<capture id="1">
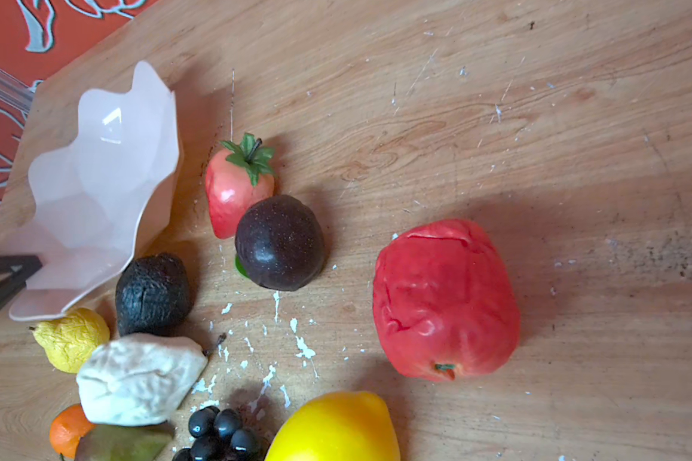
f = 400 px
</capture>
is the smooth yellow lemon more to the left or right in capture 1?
left
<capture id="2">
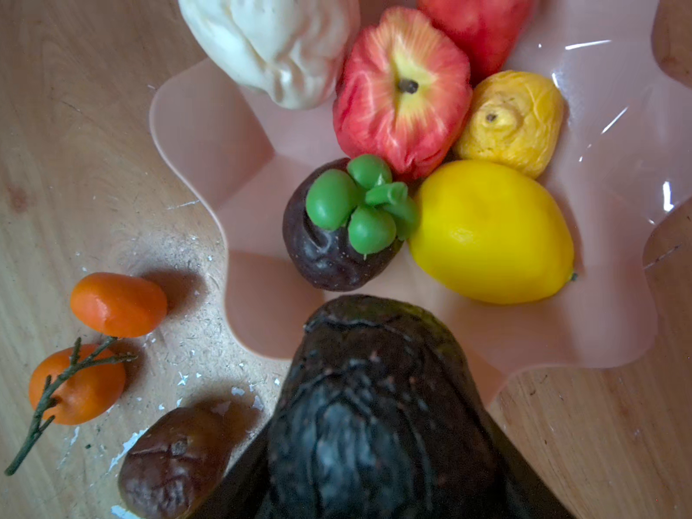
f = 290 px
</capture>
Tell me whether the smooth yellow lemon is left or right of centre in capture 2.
right
